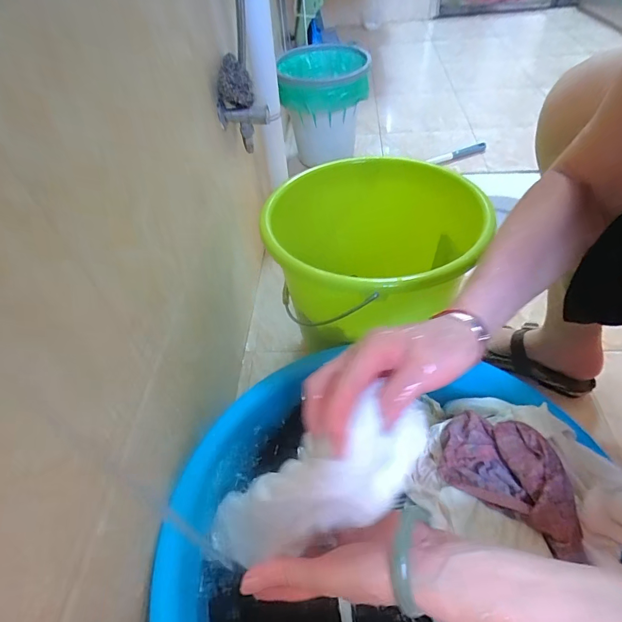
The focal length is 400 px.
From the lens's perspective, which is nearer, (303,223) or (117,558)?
(117,558)

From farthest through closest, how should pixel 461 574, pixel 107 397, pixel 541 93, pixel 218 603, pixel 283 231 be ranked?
1. pixel 541 93
2. pixel 283 231
3. pixel 218 603
4. pixel 107 397
5. pixel 461 574

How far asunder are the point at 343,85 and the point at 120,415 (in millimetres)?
963

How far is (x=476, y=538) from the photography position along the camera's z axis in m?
0.38

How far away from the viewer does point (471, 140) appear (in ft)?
4.29

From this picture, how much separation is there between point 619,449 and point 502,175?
788 millimetres

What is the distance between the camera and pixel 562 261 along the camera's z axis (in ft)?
1.13

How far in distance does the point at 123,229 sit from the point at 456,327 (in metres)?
0.30

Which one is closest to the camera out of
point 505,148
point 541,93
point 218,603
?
point 218,603

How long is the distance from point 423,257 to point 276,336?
1.063ft

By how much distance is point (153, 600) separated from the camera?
390 millimetres

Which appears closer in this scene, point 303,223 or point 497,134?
point 303,223

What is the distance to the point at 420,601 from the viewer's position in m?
0.26

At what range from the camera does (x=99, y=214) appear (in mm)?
327

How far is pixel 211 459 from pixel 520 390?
0.39 meters

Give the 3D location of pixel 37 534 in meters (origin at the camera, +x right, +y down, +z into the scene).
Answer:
(-0.182, 0.149, 0.267)

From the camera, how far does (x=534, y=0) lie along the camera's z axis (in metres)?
2.11

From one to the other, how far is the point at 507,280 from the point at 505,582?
210 millimetres

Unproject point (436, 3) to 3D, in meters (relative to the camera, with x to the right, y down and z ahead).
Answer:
(0.650, -1.595, 2.082)

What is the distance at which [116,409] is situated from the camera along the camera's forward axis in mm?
360

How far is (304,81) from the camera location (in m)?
1.02

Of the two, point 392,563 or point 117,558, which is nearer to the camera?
point 392,563

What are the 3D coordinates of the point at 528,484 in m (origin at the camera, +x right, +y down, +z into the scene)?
(0.205, 0.164, 0.380)
